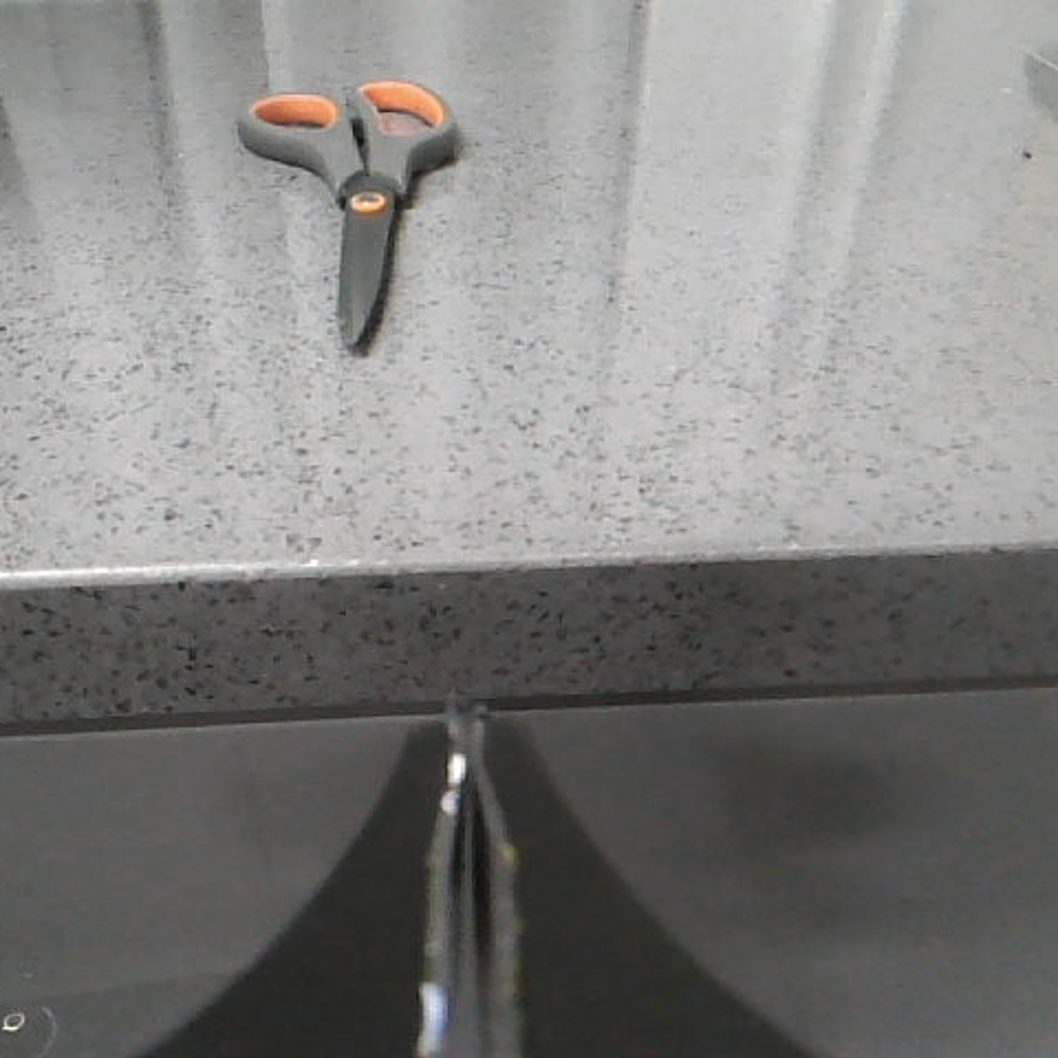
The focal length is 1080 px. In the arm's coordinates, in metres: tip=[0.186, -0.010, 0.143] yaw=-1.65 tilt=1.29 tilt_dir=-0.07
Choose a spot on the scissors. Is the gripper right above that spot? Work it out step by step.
Scissors: pixel (389, 131)
Spot straight below the gripper: (488, 992)
Gap right in the picture: about -0.024 m
Gap up in the picture: about 0.331 m
Picture right, in the arm's axes = (cos(yaw), sin(yaw)) = (cos(-1.65), sin(-1.65)) = (-0.079, -0.997)
Picture up, in the arm's axes = (-sin(yaw), cos(yaw)) = (0.997, -0.079)
Move = gap right * picture right + gap up * picture up = -0.024 * (-0.079, -0.997) + 0.331 * (0.997, -0.079) = (0.332, -0.002) m
Target = tip + move = (0.186, -0.010) + (0.332, -0.002) = (0.518, -0.012) m
Distance to move = sqrt(0.332^2 + (-0.002)^2) = 0.332 m
Lined up (within 0.02 m)? 0.332 >= 0.02, so no
